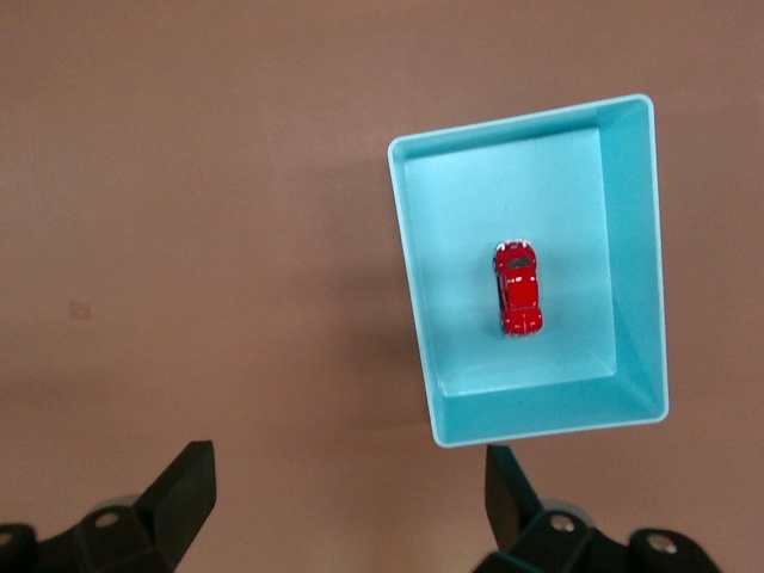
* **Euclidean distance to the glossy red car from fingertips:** 39.3 centimeters
